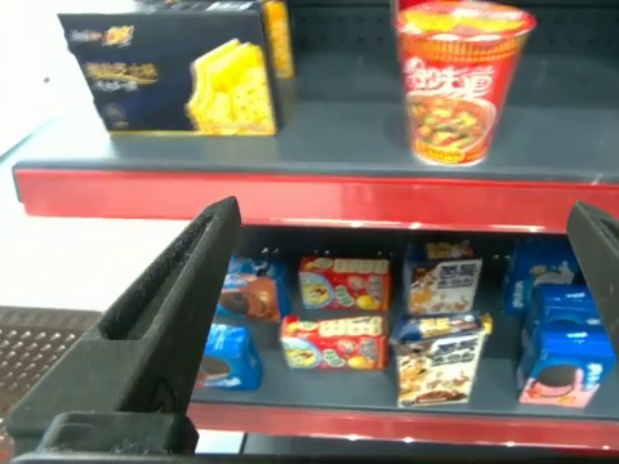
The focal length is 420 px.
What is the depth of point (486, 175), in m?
0.311
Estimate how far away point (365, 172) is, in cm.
31.4
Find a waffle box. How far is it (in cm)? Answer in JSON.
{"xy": [173, 57], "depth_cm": 31.6}
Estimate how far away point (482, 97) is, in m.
0.278
